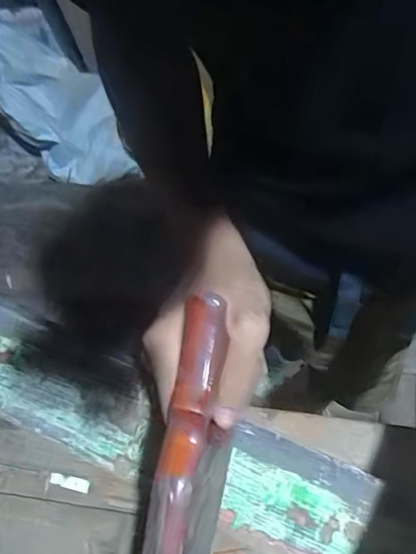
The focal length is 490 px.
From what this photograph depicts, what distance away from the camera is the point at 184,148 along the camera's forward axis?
1.428ft

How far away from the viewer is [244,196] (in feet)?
1.478

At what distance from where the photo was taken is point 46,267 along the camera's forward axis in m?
1.658

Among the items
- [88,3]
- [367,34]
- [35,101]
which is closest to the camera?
[88,3]

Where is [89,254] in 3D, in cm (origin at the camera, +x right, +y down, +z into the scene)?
(-36.6, -5.1, 168.4)

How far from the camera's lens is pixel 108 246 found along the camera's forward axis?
1688 millimetres

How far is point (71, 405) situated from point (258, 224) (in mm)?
261

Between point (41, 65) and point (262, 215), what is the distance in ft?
4.214

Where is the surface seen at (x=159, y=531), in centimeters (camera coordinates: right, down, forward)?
(-2.6, 13.2, 24.1)

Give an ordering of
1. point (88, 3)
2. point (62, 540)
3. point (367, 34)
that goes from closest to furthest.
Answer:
point (88, 3), point (367, 34), point (62, 540)

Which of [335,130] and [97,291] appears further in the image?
[97,291]

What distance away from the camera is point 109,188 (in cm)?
175.3

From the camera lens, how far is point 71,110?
1.624 meters

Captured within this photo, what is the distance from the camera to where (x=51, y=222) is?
5.630 ft

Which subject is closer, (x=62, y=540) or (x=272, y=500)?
(x=272, y=500)

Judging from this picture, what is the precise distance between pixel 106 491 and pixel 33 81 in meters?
1.300

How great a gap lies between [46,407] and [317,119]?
1.229 feet

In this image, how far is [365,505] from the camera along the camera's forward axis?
40.6cm

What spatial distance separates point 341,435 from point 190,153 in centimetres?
31.2

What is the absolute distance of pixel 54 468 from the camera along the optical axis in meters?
0.542

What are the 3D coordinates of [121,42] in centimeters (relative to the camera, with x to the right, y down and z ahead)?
(-5.6, -15.8, 39.9)

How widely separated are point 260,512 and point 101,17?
405mm

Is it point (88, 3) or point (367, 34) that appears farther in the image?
point (367, 34)
